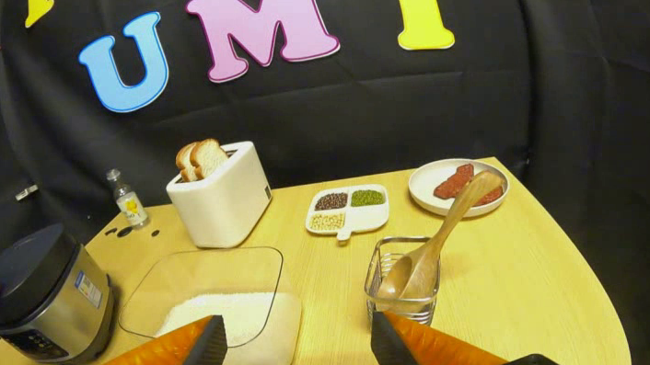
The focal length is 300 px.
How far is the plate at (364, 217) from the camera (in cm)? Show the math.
Physical span: about 17.1 cm
Edges: (305, 218), (389, 208)
Span in the image = sqrt((389 - 305)^2 + (218 - 208)^2) = 85 px
Distance = focal length * physical span / span in the image = 300 * 17.1 / 85 = 60.4 cm
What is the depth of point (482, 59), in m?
0.66
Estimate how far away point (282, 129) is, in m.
0.80
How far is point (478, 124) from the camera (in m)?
0.76
